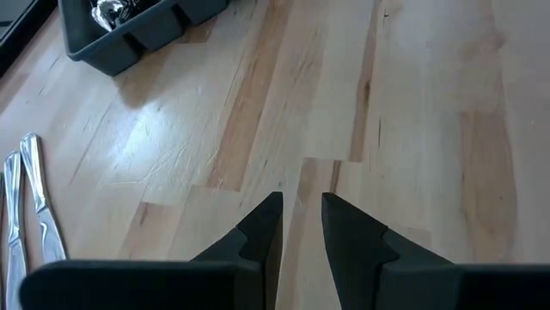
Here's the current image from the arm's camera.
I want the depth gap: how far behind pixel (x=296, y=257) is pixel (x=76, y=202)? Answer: 6.8 cm
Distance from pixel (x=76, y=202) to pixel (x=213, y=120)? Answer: 14.4 cm
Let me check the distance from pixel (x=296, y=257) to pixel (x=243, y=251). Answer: 12.8 cm
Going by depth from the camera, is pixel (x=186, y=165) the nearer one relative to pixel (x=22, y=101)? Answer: yes
